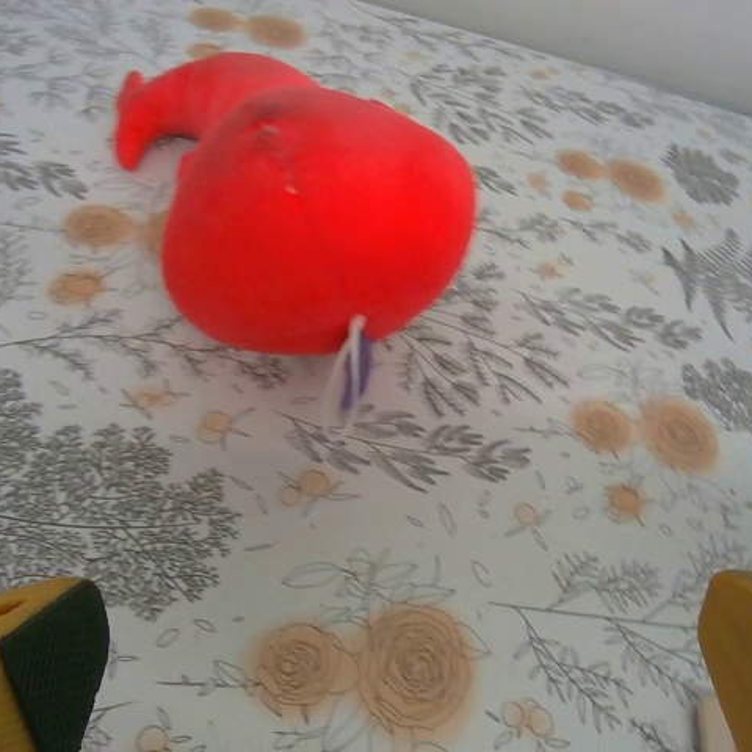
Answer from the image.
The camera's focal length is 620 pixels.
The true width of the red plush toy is 10.4 cm.
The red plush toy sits 20.4 cm from the camera.
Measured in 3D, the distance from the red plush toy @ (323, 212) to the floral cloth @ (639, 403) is 19.2 cm.
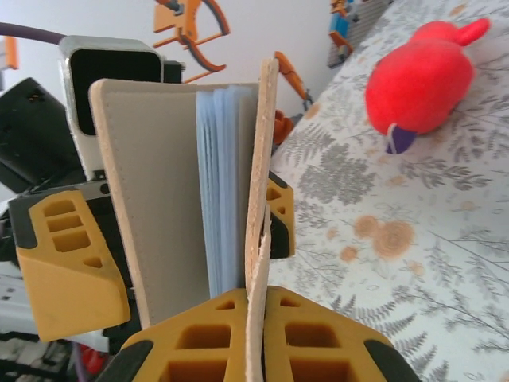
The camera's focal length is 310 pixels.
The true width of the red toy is 8.7 cm.
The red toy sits 30.9 cm from the camera.
